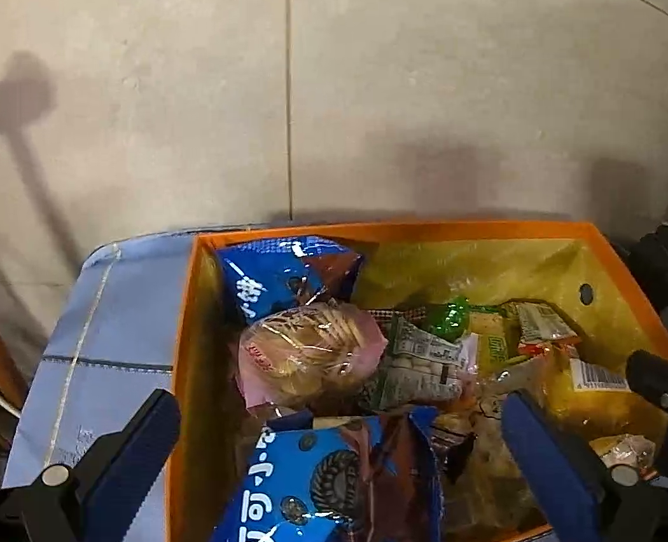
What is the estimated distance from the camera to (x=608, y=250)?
26.7 centimetres

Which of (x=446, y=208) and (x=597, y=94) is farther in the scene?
(x=446, y=208)

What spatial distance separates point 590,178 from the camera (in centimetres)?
34.0

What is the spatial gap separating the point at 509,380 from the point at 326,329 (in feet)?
0.459

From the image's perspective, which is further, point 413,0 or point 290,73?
point 290,73

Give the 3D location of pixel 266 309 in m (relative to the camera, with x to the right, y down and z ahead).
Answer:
(-0.043, 0.024, 0.247)

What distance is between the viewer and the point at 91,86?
275 mm

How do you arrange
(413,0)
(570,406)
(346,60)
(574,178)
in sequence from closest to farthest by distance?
(570,406)
(413,0)
(346,60)
(574,178)

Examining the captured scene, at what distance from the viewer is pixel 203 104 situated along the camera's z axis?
30.0 cm

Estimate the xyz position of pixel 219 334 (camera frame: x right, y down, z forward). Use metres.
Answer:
(-0.079, 0.043, 0.261)

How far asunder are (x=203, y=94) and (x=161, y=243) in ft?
0.577

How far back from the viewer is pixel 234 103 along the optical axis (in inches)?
11.86

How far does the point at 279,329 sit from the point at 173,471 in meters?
0.100

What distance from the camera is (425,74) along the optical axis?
28.0 centimetres

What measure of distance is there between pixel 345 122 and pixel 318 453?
26.8cm

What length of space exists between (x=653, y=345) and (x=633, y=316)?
3.0 centimetres

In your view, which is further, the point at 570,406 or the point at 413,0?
the point at 413,0

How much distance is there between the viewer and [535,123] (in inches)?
11.94

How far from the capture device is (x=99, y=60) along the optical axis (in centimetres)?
25.8

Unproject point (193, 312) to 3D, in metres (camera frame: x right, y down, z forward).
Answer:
(-0.085, 0.024, 0.224)

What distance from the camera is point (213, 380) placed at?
23.5 cm

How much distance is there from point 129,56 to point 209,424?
0.293 metres

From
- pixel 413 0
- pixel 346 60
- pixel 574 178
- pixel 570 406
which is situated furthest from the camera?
pixel 574 178
